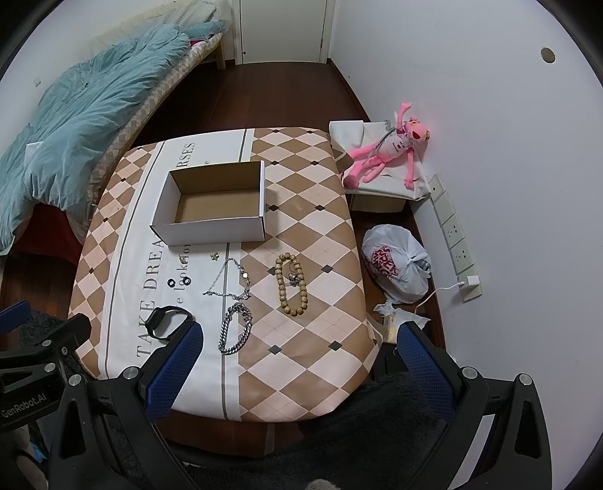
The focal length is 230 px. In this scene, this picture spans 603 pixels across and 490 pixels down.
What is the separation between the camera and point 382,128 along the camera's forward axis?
87.8cm

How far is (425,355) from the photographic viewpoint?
78 millimetres

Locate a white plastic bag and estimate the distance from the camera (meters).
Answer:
[394, 264], 0.664 meters

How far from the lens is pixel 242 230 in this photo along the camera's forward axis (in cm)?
33.9

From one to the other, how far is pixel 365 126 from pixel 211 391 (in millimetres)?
1068

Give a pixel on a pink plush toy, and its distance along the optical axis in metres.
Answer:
(388,151), 0.774 metres

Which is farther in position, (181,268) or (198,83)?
(198,83)

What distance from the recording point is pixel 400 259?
67.1cm

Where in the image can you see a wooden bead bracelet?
(291, 285)

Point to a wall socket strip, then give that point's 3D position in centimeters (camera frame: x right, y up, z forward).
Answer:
(456, 238), at (49.4, 5.8, 61.5)

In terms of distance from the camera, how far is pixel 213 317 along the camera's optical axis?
1.048ft

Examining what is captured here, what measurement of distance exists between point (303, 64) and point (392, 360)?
2502mm

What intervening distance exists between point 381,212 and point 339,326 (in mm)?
663

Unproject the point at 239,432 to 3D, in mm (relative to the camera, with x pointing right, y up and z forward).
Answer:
(-193, -566, 569)

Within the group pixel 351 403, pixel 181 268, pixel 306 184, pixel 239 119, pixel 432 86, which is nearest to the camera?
pixel 351 403

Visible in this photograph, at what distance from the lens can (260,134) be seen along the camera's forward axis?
1.634 ft

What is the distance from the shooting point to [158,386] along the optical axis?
0.062m

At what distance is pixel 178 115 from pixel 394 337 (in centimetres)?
179.0

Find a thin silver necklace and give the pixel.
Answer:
[229, 279]

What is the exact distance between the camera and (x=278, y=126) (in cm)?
120.6

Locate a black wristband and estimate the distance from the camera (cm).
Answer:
(167, 322), 30.9 cm

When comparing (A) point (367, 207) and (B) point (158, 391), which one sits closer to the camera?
(B) point (158, 391)

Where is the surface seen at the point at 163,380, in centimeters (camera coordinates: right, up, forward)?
(-5.1, -4.6, 6.7)
